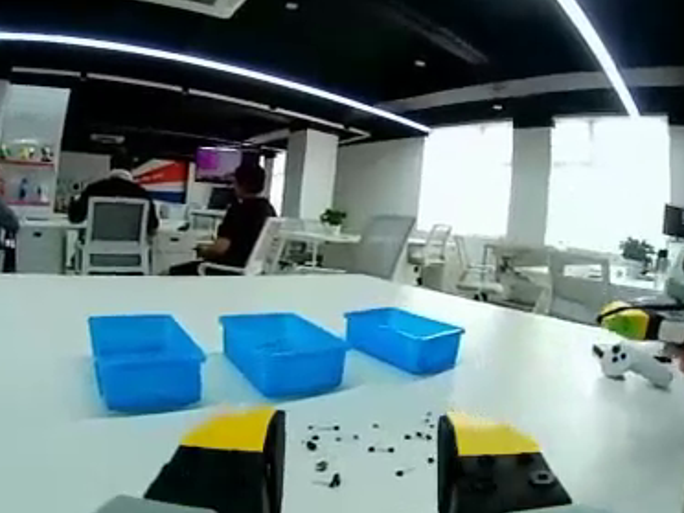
### Estimate depth: the spot at column 184, row 302. (in metres) Just the number.
0.81

### Estimate depth: the spot at column 447, row 263. (in metres) Just the number.
4.39

### Estimate depth: the spot at column 429, row 227. (in metres) Just the number.
4.83

### Estimate depth: the spot at column 372, row 460. (in metres) Just the number.
0.31

### Estimate depth: the spot at column 98, row 466. (in metres) Just the number.
0.23

### Estimate depth: the spot at column 326, row 19. (in metres) Just the number.
2.72

### How far back from the lens is the spot at column 289, row 28 in metres? Just the number.
2.89

